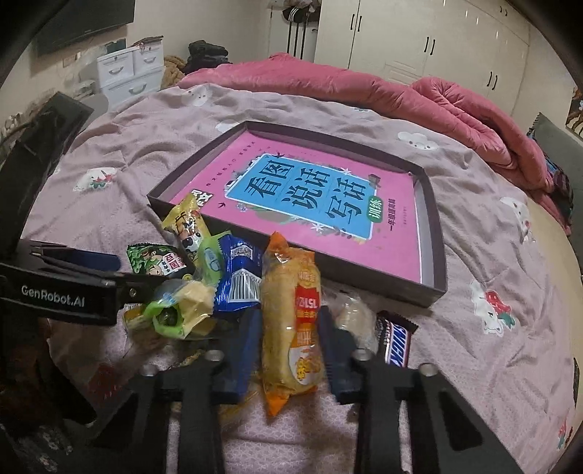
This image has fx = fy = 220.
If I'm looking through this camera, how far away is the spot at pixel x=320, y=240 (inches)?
8.4 in

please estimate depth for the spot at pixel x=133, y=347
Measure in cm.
13.4 cm

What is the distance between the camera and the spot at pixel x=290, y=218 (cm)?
22.8 cm

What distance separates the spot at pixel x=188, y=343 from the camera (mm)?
144 mm

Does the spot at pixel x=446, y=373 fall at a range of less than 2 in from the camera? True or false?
False

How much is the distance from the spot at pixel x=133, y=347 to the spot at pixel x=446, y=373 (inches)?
9.9 in

